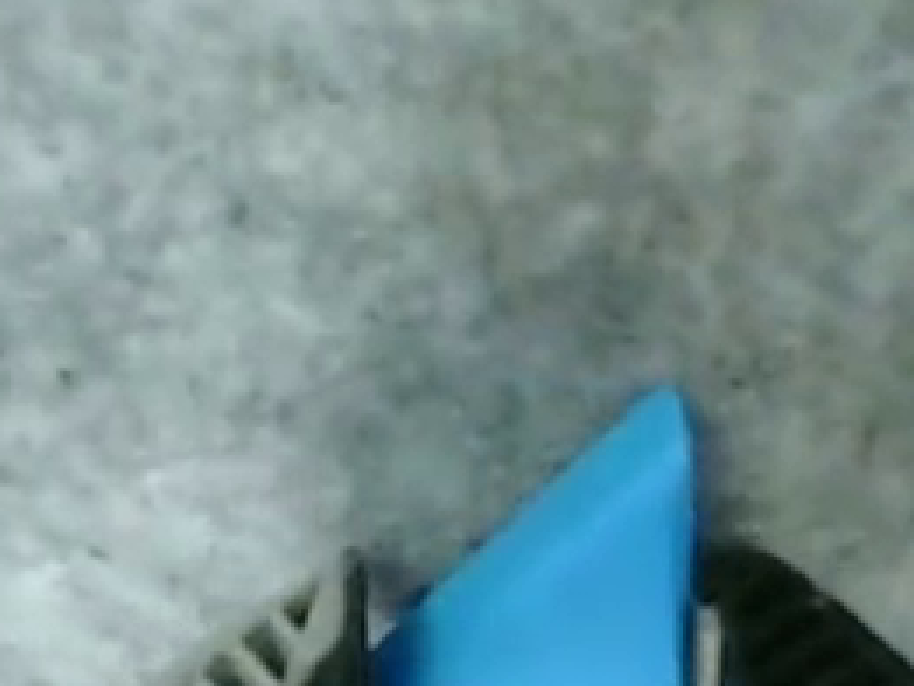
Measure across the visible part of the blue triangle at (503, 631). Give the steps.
Physical span ~ 2.2 cm
Edges: (394, 629), (692, 635)
Apparent span = sqrt((692 - 394)**2 + (635 - 629)**2) = 298 px
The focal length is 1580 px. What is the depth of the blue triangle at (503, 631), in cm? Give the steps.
Depth = focal length * physical span / apparent span = 1580 * 2.2 / 298 = 11.7 cm
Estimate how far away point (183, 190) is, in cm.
9.4
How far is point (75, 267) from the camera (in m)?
0.098
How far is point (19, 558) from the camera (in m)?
0.119
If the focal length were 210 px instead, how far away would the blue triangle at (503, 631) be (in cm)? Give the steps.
Depth = focal length * physical span / apparent span = 210 * 2.2 / 298 = 1.6 cm
